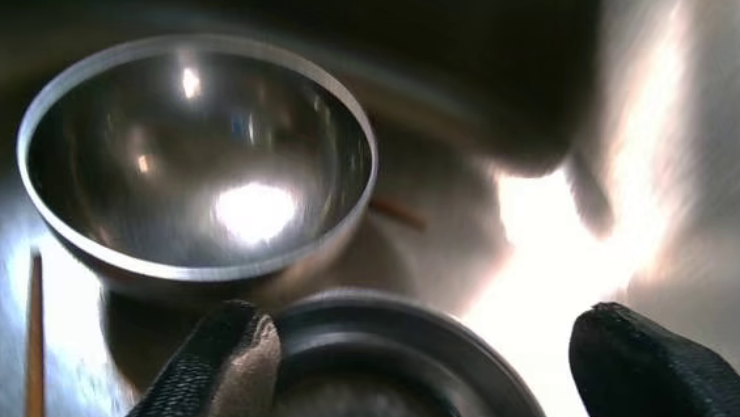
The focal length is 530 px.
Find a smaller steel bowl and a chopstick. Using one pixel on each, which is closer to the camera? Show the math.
Smaller steel bowl: at (201, 164), depth ≈ 27.0 cm
Chopstick: at (34, 354), depth ≈ 22.1 cm
Compare the depths: 22.1 < 27.0
Closer: chopstick
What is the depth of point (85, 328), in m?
0.23
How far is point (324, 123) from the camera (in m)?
0.27
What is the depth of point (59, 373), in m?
0.22
